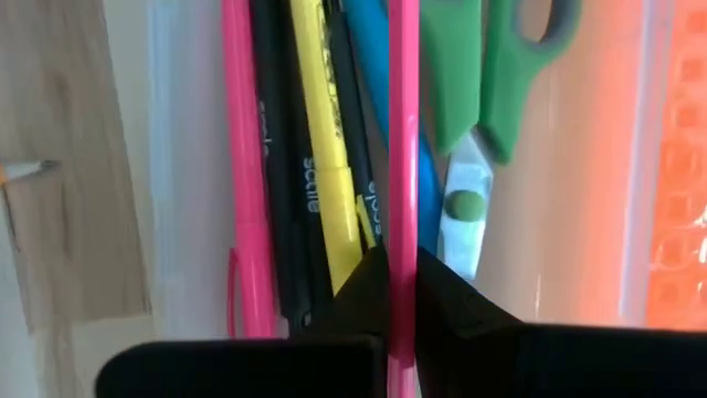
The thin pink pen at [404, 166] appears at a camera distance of 3 inches.
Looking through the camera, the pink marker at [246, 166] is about 5 inches away.
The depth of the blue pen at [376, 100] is 4 inches.
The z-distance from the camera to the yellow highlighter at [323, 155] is 4 inches.
